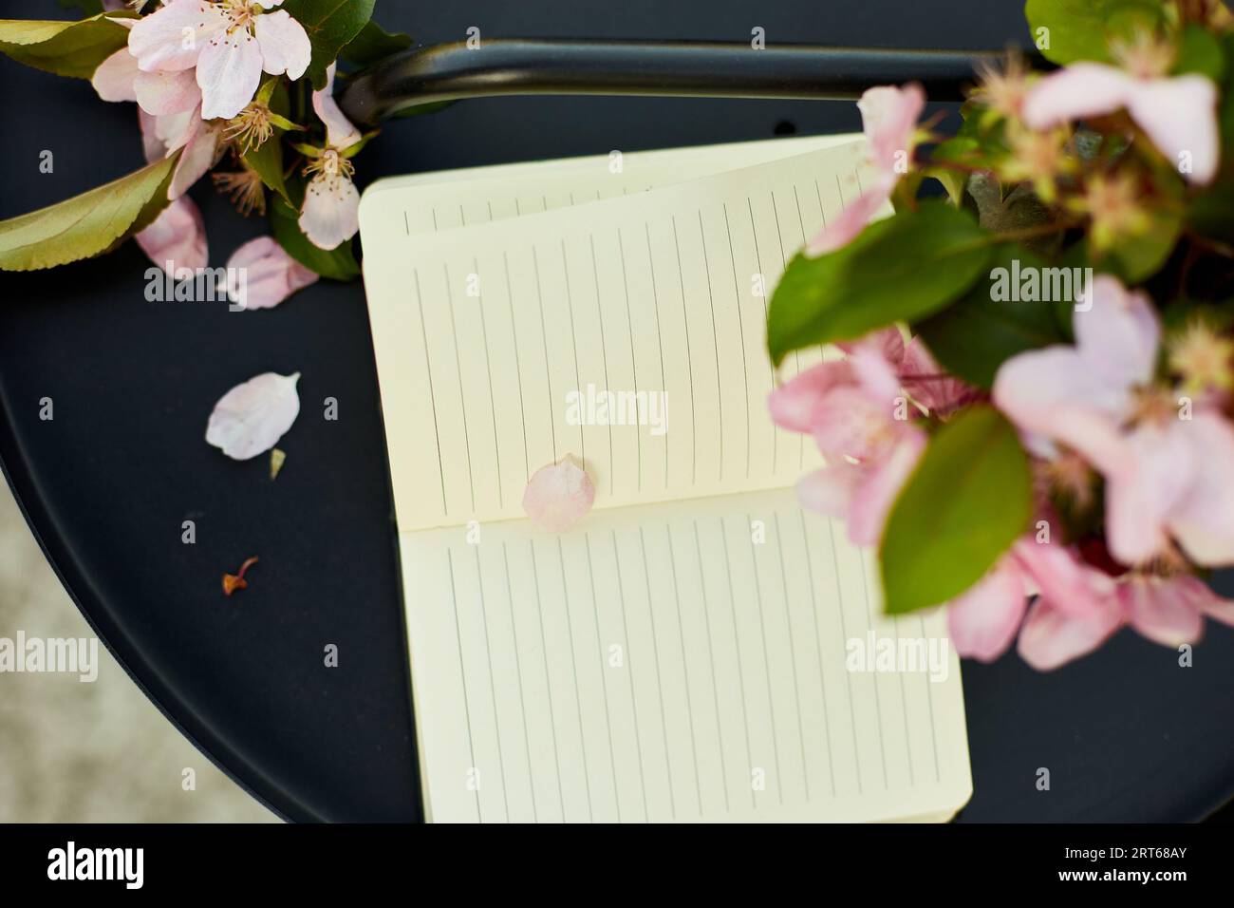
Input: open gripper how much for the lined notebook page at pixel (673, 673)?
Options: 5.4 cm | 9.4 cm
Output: 9.4 cm
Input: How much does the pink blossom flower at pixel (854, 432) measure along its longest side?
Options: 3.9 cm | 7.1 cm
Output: 3.9 cm
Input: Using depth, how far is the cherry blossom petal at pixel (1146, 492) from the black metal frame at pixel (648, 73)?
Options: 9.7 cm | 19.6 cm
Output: 19.6 cm
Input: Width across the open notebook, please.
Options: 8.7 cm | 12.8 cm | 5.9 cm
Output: 12.8 cm
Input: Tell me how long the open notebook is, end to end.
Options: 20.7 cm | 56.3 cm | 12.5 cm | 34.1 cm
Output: 20.7 cm
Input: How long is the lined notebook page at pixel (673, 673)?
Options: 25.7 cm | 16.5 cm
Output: 16.5 cm
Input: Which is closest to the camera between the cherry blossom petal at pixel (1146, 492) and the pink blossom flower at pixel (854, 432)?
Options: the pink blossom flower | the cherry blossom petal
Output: the cherry blossom petal
